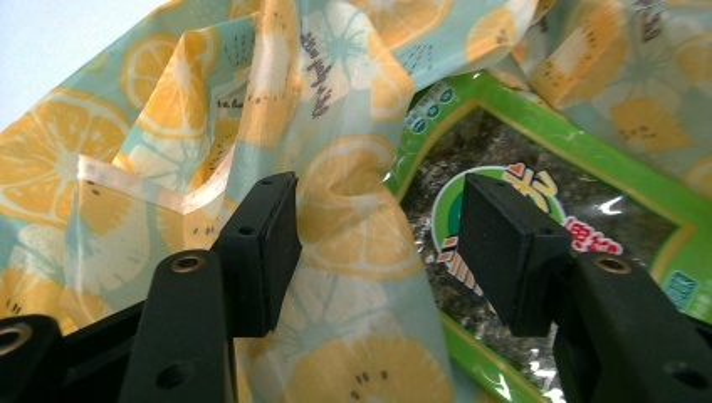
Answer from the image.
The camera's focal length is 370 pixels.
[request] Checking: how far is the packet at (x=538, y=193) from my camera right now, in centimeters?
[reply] about 14.2cm
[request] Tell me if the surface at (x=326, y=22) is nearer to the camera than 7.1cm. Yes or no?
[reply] no
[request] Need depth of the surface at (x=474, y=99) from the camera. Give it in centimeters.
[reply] about 15.6cm
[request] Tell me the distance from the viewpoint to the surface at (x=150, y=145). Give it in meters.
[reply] about 0.137m
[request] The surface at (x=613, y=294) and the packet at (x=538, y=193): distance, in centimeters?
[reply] about 8.6cm
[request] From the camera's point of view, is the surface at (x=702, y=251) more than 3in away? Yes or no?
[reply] yes
